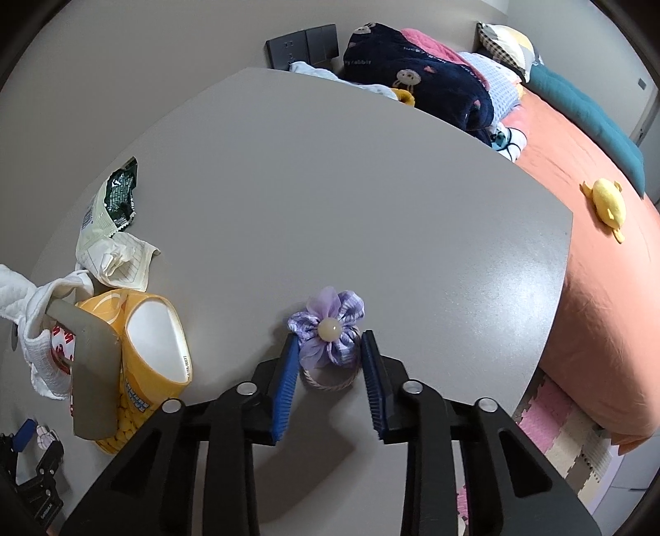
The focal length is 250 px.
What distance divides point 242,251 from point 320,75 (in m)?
0.410

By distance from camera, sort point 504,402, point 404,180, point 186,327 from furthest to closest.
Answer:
point 404,180
point 186,327
point 504,402

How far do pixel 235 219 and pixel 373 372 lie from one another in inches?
5.37

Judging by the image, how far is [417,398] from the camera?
71mm

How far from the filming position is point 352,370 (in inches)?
4.87

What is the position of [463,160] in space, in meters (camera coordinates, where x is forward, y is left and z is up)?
(0.181, -0.116, 0.102)

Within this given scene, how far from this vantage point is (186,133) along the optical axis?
22.6cm

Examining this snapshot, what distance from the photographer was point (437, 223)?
15.7 centimetres

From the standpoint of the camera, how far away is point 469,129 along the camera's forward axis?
13.48 inches

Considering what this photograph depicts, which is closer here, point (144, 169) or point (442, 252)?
point (442, 252)

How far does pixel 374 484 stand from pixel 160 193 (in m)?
0.274

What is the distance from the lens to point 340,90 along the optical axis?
0.774 ft

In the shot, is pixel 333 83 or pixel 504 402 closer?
pixel 504 402

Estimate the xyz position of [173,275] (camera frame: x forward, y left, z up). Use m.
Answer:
(0.153, 0.109, 0.002)

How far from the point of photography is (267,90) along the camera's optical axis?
25.1 centimetres

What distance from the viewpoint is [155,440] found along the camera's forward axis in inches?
2.00

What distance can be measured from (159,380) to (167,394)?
0.034 ft

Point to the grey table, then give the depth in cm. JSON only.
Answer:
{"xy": [371, 173], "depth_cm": 17.7}
